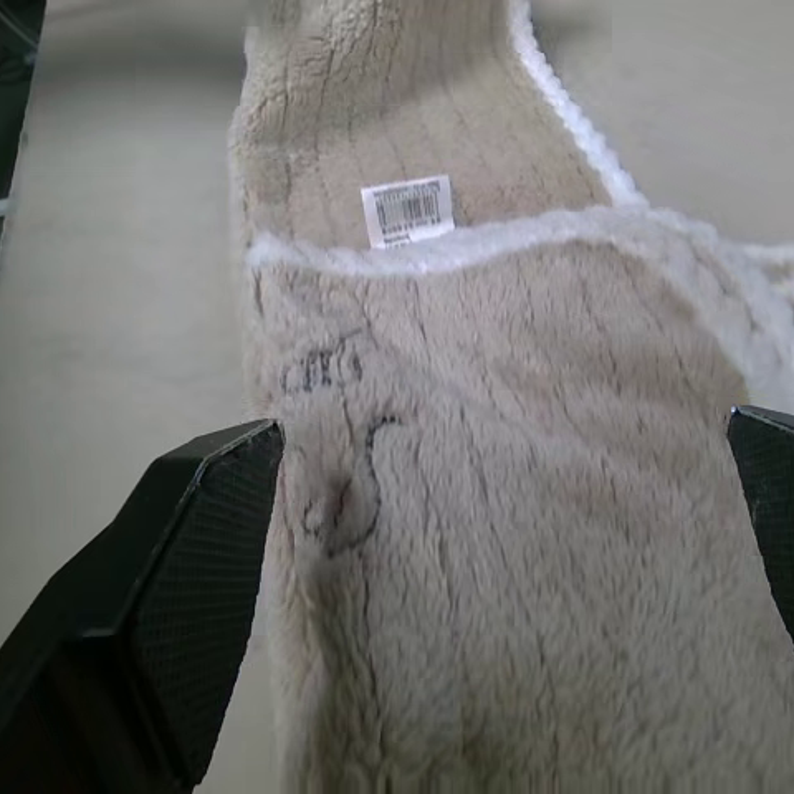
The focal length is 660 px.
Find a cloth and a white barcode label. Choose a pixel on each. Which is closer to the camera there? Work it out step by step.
Cloth: pixel (488, 579), depth: about 10.3 cm
White barcode label: pixel (407, 210), depth: about 16.2 cm
Compare the depths: 10.3 < 16.2
Closer: cloth
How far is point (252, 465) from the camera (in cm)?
9.0
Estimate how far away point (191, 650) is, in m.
0.07
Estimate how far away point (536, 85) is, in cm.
21.7
